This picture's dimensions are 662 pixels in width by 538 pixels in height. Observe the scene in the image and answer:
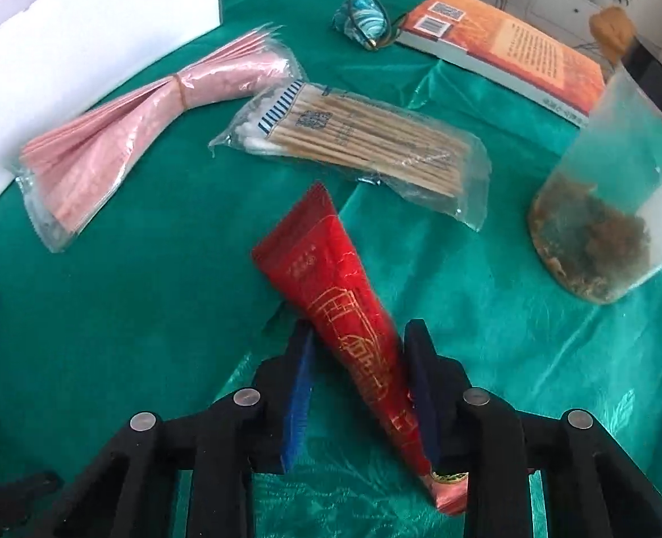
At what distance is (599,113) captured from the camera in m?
0.113

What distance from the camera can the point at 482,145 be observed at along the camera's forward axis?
0.178 metres

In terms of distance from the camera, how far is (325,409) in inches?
4.86

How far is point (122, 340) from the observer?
5.06 inches

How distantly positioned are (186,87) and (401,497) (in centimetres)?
22.9

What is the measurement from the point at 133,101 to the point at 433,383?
7.87 inches

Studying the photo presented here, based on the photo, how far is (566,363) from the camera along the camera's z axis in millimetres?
134

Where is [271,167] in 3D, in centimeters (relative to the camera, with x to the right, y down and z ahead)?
(-3.2, -5.3, 17.7)

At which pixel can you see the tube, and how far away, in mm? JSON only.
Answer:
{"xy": [338, 284], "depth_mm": 113}

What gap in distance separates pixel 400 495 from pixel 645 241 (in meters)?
0.147

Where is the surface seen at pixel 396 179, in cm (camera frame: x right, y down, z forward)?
(3.0, -4.0, 15.3)

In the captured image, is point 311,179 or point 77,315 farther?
point 311,179

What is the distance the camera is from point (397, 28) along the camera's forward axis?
250mm

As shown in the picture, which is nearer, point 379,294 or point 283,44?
point 379,294

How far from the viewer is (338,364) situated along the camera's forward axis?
13.2cm

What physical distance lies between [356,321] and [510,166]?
0.505 ft

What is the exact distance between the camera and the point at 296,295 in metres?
0.119
